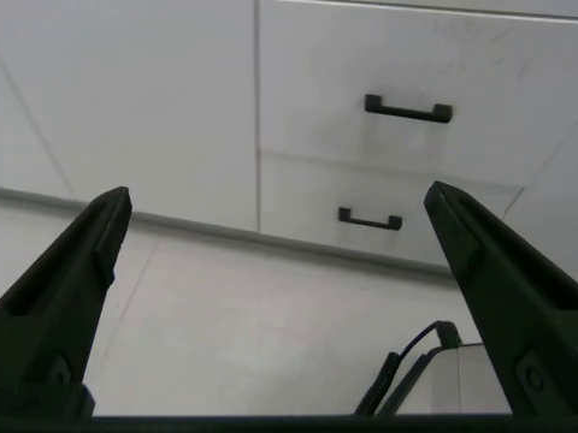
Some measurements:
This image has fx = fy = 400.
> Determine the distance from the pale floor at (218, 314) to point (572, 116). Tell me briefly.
Looks like 0.58 m.
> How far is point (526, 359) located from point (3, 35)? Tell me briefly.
Somewhere around 0.67 m.
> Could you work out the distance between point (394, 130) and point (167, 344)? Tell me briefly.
Straight line: 0.50 m.
